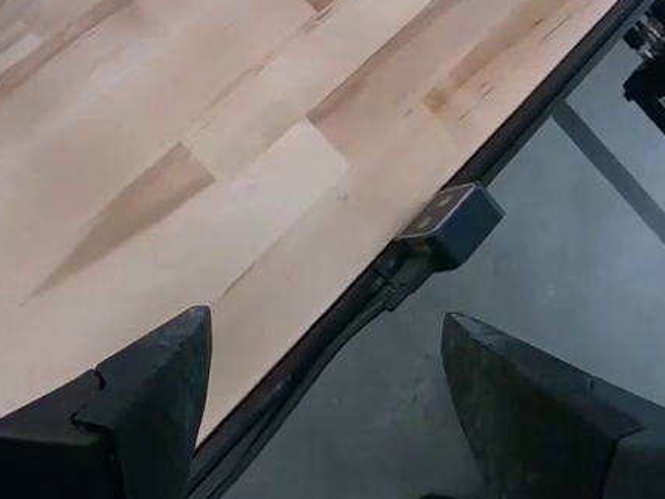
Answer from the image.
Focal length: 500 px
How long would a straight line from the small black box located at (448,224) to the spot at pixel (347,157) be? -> 8 cm
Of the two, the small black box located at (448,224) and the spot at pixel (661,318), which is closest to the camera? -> The small black box located at (448,224)
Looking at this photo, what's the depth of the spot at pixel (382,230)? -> 32 cm
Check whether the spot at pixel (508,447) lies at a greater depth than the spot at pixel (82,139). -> No
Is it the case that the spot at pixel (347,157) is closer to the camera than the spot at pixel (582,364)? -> Yes
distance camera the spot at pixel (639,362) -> 147 cm
